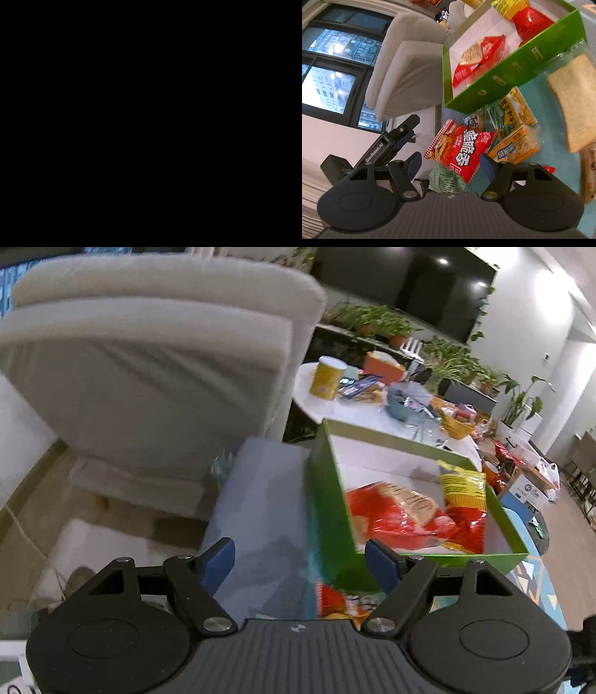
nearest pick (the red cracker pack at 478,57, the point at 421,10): the red cracker pack at 478,57
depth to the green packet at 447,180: 0.212 m
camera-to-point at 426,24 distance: 0.363 m
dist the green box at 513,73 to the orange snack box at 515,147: 0.091 m
